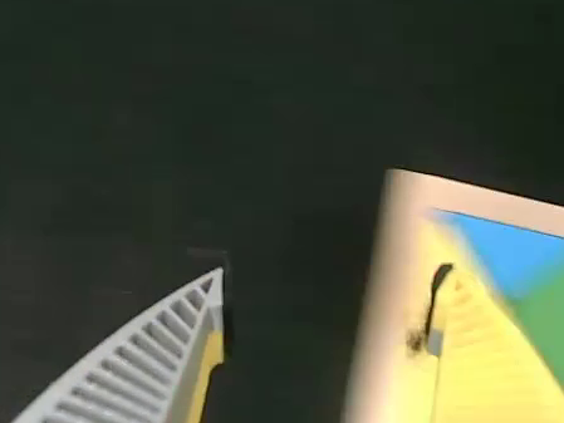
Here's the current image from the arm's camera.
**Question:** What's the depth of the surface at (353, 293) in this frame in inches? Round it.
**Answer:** about 7 inches

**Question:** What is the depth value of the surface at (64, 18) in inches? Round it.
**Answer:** about 7 inches

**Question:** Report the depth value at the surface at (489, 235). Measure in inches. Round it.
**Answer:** about 7 inches

